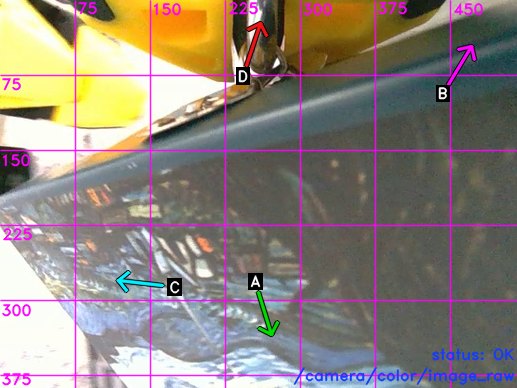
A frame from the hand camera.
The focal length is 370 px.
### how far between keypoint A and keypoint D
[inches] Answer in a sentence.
The Euclidean distance from keypoint A to keypoint D measures 2.3 inches.

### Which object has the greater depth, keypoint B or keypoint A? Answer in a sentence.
Out of keypoint B and keypoint A, the one further from the camera is keypoint A.

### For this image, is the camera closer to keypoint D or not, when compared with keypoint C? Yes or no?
Yes

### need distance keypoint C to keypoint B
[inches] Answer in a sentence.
The real-world distance between keypoint C and keypoint B is approximately 3.6 inches.

